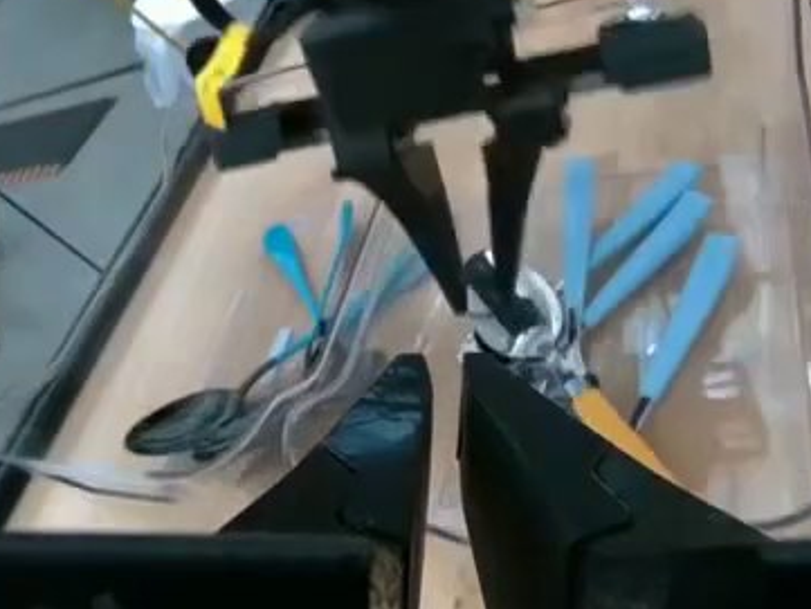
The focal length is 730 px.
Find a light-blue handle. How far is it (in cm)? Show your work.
Location: (672, 232)
Endpoints: (589, 326), (705, 195)
Size in the image = sqrt((705 - 589)^2 + (326 - 195)^2) = 175 px
Physical size: about 8.8 cm
Distance from the camera = focal length * physical size / size in the image = 730 * 8.8 / 175 = 36.7 cm
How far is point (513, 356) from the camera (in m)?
0.343
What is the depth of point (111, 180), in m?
2.788
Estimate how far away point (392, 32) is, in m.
0.220
